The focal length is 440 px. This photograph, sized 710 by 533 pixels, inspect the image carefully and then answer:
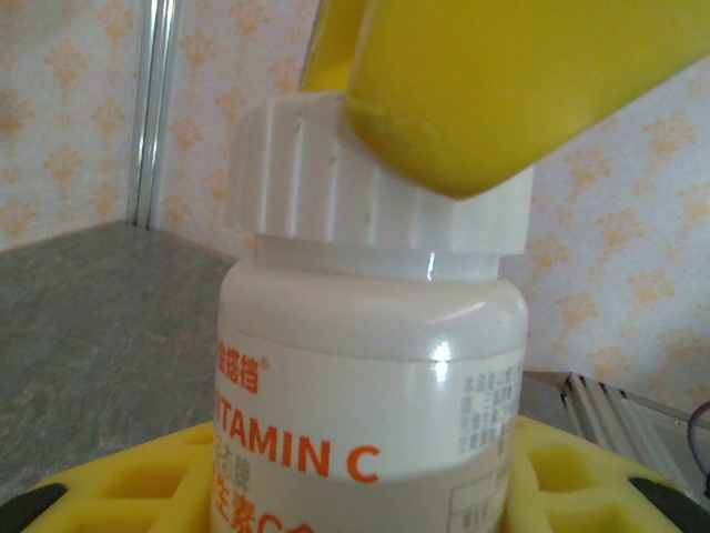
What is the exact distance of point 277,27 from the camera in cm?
59.9

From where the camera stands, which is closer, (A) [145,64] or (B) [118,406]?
(B) [118,406]

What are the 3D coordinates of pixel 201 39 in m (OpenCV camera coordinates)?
(-0.216, -0.332, 0.630)

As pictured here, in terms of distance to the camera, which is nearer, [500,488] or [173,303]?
[500,488]

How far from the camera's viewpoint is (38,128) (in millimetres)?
522

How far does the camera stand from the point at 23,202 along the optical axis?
536mm

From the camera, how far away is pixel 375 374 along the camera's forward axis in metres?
0.052

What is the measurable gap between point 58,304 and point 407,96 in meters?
0.526

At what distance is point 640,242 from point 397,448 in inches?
25.18

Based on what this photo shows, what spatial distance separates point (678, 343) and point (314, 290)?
715 millimetres

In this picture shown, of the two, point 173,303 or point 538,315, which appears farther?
point 538,315

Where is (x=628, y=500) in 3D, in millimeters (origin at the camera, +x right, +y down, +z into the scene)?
(39, 32, 60)

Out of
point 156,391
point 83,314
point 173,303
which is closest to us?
point 156,391

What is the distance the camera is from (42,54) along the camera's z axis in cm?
49.7

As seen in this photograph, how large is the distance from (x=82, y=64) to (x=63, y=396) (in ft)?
1.397

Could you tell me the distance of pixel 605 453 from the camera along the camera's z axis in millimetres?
71

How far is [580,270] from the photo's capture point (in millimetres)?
598

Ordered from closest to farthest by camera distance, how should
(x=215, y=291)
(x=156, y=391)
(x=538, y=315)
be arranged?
(x=156, y=391)
(x=215, y=291)
(x=538, y=315)

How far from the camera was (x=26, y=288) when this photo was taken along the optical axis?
469 millimetres

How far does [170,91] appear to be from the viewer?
663mm

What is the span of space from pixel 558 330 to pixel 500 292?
0.643 m

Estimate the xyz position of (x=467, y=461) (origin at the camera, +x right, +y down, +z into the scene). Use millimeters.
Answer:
(16, 26, 57)

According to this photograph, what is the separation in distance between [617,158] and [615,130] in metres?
0.034
